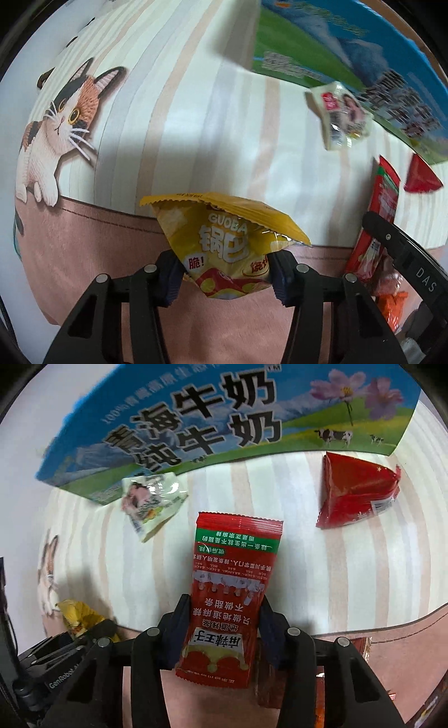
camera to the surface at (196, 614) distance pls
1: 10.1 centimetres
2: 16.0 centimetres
1
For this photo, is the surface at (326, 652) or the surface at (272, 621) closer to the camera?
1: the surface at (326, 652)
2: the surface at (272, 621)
1
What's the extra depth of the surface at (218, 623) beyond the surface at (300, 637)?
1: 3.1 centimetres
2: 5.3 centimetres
1
